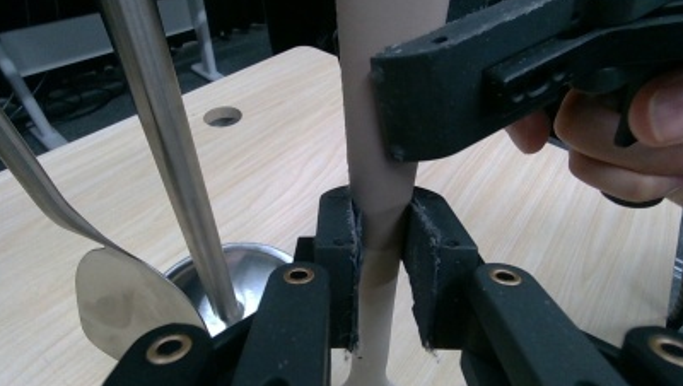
Q1. Please identify which of point <434, 116> and point <142, 149> is nearest the camera.
A1. point <434, 116>

Q2. Give the 3D distance separating point <434, 116> and point <142, 149>. Roughly is fine.
A2. 18in

Q3. Could you estimate how far point <286, 195> is from the camera? Roughly is fine.
A3. 16in

Q4. Measure point <398, 253> to point <316, 146>, straight line. Roughly is fine.
A4. 15in

Q5. Tell me how far it is between point <286, 195> and point <610, 207>. Roughly is fine.
A5. 14in

Q6. In this picture, how far from the camera is point <316, 146>? Roughly is fine.
A6. 18in

Q7. What's the front-to-back distance from point <398, 253> to point <7, 79>, relative to the camera? Roughly is fine.
A7. 46in

Q8. Depth reading at point <610, 207>? Roughly is fine.
A8. 16in

